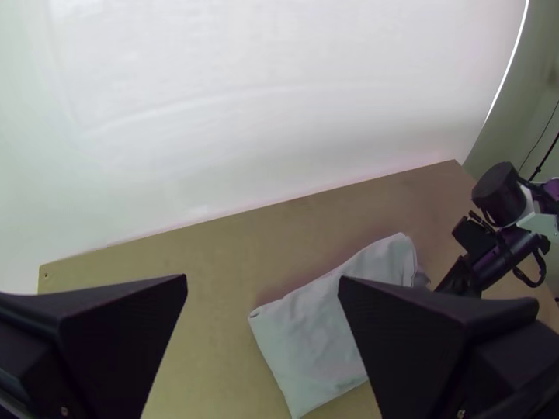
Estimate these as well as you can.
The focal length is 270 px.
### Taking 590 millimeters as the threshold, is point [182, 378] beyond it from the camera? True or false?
false

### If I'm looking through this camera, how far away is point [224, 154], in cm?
About 45 centimeters from the camera.

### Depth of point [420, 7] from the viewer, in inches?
Approximately 14 inches.

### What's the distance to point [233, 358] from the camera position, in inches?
It's roughly 14 inches from the lens.

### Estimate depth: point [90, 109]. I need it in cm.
About 28 centimeters.

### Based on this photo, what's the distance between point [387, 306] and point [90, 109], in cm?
Close to 40 centimeters.

